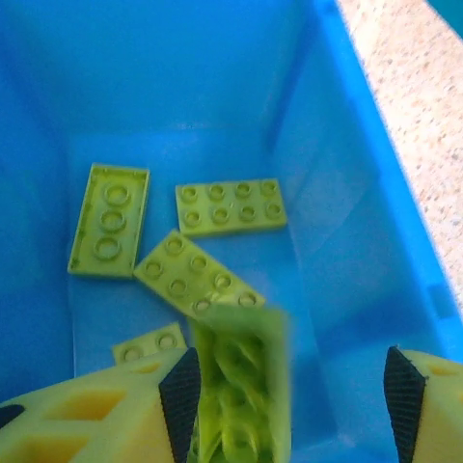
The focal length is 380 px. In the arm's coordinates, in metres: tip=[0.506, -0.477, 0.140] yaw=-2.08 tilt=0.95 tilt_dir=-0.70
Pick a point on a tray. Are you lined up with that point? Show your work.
Tray: pixel (365, 194)
Where the gripper would land if lowered straight down: (238, 391)
Gap right in the image: about 0.033 m
Gap up in the image: about 0.066 m
Image right, in the arm's axes = (cos(yaw), sin(yaw)) = (cos(-2.08), sin(-2.08)) = (-0.487, -0.873)
Image up, in the arm's axes = (-sin(yaw), cos(yaw)) = (0.873, -0.487)
Move = gap right * image right + gap up * image up = 0.033 * (-0.487, -0.873) + 0.066 * (0.873, -0.487) = (0.042, -0.061) m
Goal = tip + move = (0.506, -0.477) + (0.042, -0.061) = (0.548, -0.538) m
Distance to move = sqrt(0.042^2 + (-0.061)^2) = 0.074 m
Lined up (within 0.02 m)? 0.074 >= 0.02, so no
